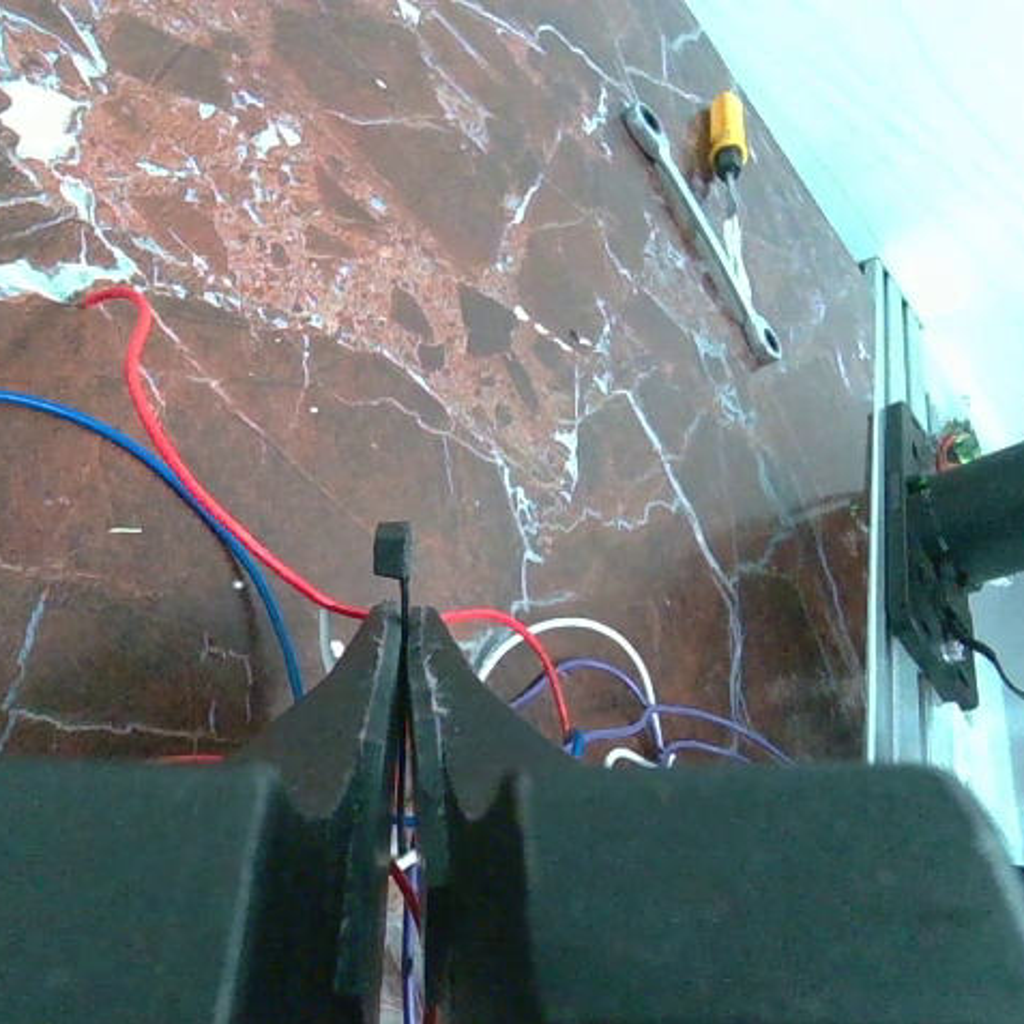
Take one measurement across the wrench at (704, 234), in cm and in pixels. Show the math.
Real span ≈ 13.2 cm
Edges: (633, 108), (774, 359)
Span in the image = √((774 − 633)² + (359 − 108)²) = 288 px
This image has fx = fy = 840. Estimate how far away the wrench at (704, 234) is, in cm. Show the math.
Depth = focal length × real span / span in the image = 840 × 13.2 / 288 = 38.5 cm
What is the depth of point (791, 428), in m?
0.387
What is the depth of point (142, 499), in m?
0.152
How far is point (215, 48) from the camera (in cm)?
21.1
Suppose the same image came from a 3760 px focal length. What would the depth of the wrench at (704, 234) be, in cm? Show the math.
Depth = focal length × real span / span in the image = 3760 × 13.2 / 288 = 172.3 cm
